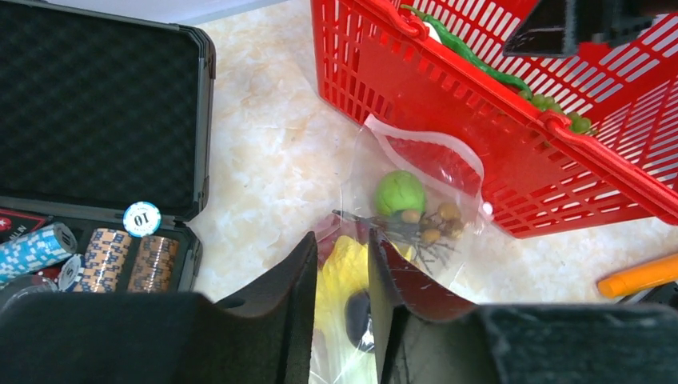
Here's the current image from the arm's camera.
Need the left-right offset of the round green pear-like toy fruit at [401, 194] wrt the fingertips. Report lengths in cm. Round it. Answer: 7 cm to the right
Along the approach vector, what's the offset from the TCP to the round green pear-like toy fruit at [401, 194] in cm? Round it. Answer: roughly 21 cm
